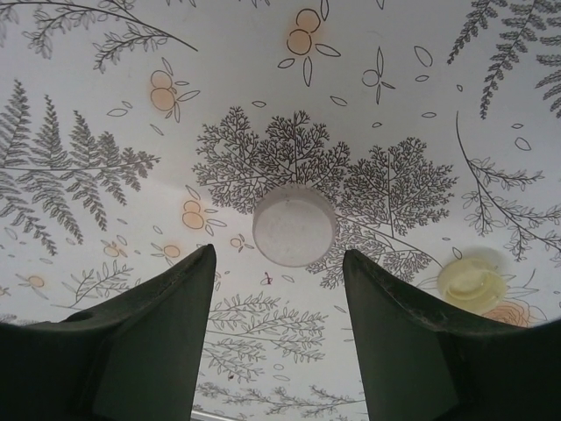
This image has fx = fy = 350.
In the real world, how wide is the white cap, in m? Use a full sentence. Edge to edge, the white cap spans 0.039 m.
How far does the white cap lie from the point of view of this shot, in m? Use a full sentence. As far as I can tell, the white cap is 0.159 m from the camera.
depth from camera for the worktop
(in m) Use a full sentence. Seen from the camera, the worktop lies at a depth of 0.138 m.
